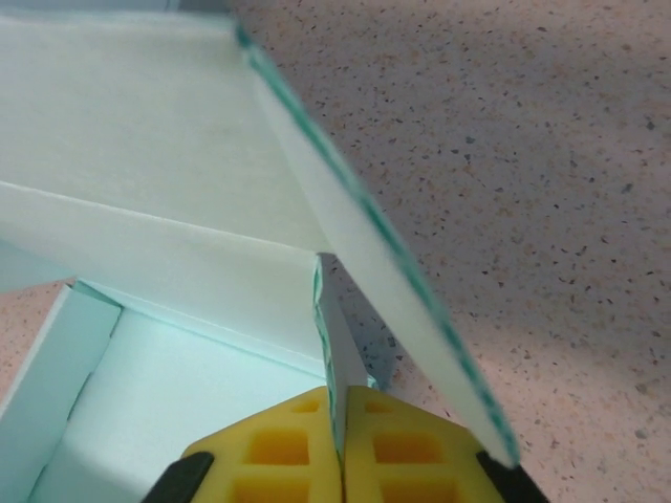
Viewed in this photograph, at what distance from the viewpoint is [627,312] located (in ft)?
0.55

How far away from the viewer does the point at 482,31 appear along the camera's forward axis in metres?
0.21

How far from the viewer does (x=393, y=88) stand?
0.720 feet

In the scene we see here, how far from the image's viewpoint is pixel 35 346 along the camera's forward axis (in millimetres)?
182

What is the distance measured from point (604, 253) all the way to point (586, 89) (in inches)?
3.16

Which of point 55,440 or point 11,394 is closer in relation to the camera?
point 11,394

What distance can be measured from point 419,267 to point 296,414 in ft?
0.42

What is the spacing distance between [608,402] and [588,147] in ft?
0.37

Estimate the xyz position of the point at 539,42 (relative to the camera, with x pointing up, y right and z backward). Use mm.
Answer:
(108, 102, -205)

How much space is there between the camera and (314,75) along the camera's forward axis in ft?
0.77

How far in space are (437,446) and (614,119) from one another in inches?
7.47

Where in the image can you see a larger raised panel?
(135, 115)

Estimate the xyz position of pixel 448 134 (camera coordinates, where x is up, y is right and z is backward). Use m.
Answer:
(0.061, 0.056, -0.206)

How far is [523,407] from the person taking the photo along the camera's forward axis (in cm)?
17.0

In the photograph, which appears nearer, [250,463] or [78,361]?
[250,463]

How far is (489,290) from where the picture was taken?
184 millimetres

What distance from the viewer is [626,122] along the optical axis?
0.611 ft

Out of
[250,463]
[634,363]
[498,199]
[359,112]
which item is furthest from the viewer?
[359,112]
